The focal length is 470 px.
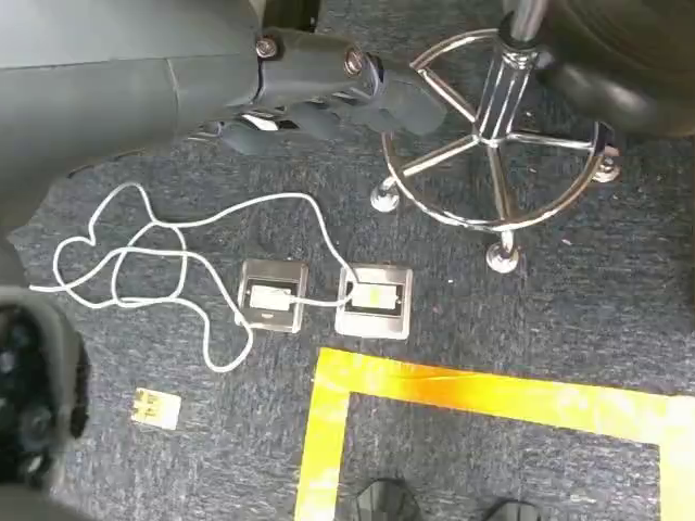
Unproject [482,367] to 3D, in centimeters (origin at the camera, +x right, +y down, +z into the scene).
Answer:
(18.0, 14.3, 63.0)

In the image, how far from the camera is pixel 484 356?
2.077ft

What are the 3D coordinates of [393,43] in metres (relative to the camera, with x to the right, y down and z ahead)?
(0.074, -0.349, 0.760)

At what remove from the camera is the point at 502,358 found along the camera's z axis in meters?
0.628

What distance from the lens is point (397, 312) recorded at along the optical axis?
2.182 feet

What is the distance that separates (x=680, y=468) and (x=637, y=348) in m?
0.145

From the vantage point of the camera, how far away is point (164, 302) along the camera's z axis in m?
0.733

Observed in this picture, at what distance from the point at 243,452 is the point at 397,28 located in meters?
0.699

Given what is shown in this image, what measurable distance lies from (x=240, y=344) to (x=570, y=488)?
1.569 feet

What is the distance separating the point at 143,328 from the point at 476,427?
0.517 meters

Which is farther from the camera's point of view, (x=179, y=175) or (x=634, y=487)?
(x=179, y=175)

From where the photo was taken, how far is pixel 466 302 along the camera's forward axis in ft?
2.139

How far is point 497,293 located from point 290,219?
32.3cm

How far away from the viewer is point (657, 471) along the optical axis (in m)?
0.571

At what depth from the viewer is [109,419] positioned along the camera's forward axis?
70.7cm

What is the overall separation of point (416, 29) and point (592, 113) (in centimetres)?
34.5

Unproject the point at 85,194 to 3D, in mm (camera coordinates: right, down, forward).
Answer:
(-467, -117, 812)

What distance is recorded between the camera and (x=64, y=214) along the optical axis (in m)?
0.813

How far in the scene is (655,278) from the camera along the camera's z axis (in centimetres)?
61.2
